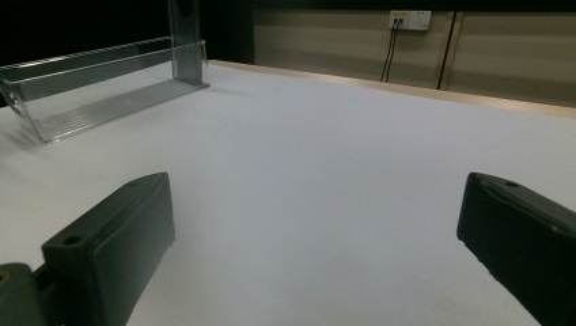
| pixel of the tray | (102, 102) |
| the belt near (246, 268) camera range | Not in view. |
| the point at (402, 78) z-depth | 148.0 centimetres. |
